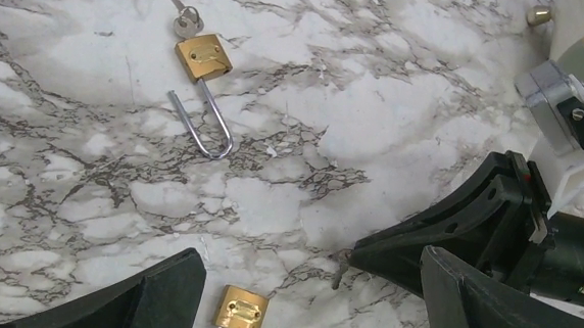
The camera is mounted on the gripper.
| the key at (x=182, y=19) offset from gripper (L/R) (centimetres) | left: 9.2 |
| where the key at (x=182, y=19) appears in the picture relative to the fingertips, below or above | above |
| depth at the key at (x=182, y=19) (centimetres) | 27.0 |
